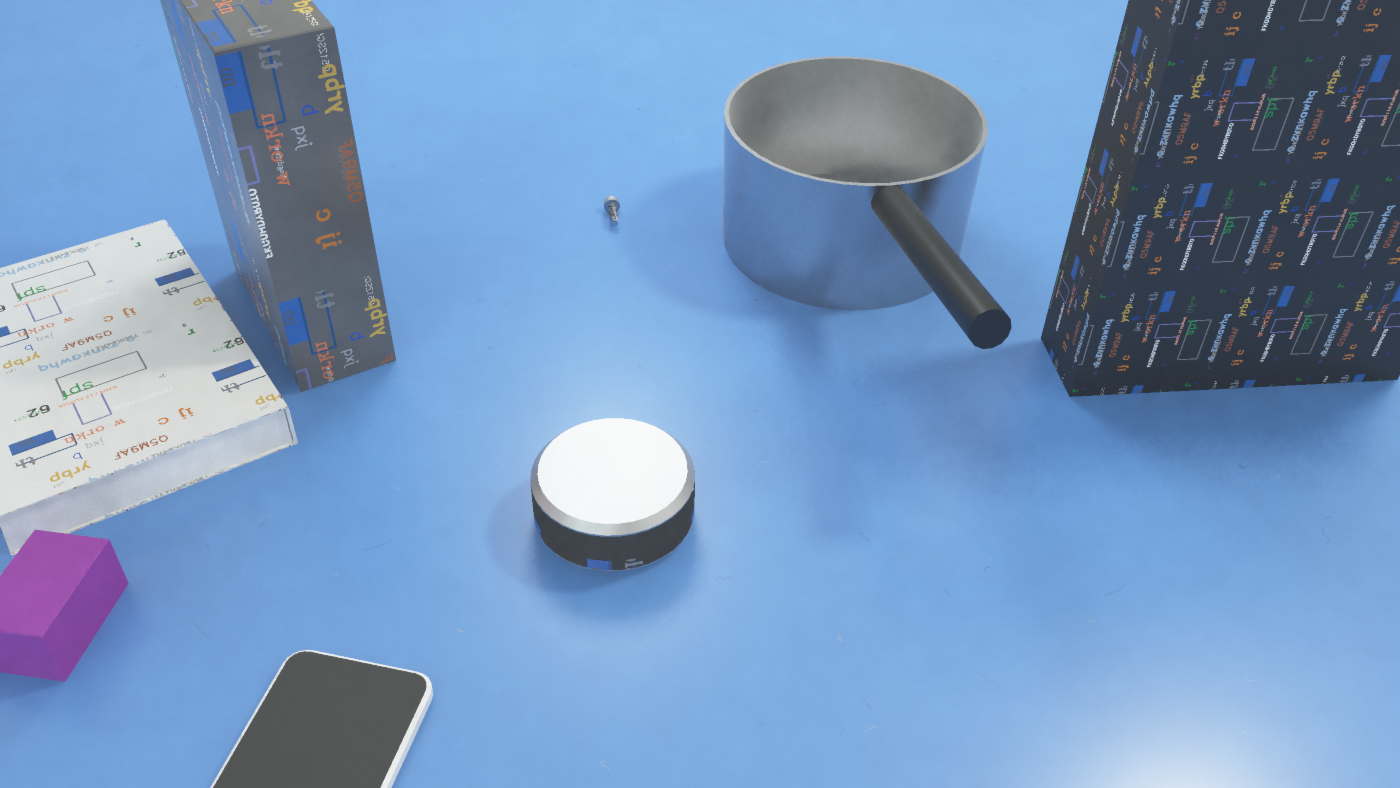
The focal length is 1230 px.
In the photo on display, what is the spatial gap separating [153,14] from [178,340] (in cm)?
53.2

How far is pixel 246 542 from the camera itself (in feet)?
2.091

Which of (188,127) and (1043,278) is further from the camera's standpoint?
(188,127)

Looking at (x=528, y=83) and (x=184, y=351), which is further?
(x=528, y=83)

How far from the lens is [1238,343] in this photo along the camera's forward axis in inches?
28.36

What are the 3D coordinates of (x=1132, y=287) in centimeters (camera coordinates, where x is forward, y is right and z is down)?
(68.4, 24.1, -5.9)

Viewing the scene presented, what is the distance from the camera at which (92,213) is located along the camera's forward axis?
33.98 inches

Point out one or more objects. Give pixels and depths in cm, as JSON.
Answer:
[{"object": "bolt", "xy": [612, 209], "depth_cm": 86.5}, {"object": "book", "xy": [121, 383], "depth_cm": 68.6}]

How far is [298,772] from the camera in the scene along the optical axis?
52.9 cm

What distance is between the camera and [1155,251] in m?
0.669

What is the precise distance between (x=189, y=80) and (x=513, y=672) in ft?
1.267

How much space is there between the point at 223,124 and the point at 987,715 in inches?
18.89

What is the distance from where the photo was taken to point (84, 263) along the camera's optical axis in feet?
2.529

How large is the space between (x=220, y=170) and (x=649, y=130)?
0.358 metres

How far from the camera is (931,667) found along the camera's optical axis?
1.925 feet

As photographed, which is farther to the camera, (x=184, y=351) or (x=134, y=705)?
(x=184, y=351)

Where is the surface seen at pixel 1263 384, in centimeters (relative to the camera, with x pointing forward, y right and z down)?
(74.5, 34.1, -0.6)

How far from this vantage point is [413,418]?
0.711 m
